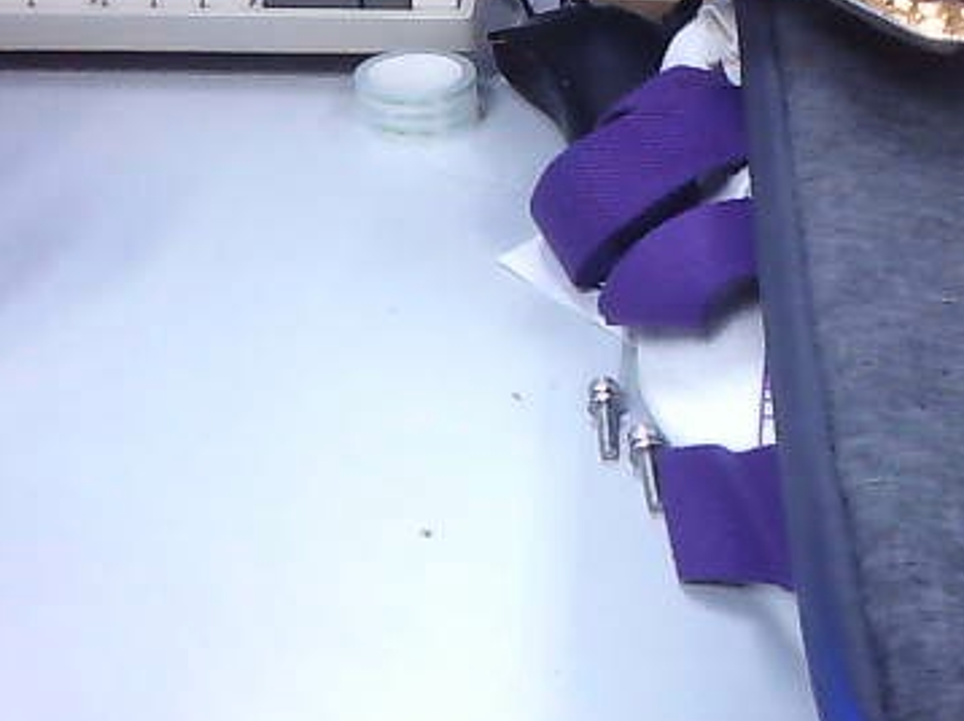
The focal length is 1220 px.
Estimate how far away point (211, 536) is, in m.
0.298
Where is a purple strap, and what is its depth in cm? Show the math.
Location: (723, 496)
Edges: (715, 447), (732, 583)
Apparent span = sqrt((732 - 715)^2 + (583 - 447)^2) = 137 px
Real span: about 3.2 cm
Distance = focal length * real span / apparent span = 1220 * 3.2 / 137 = 28.5 cm
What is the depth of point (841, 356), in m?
0.245
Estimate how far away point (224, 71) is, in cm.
50.9
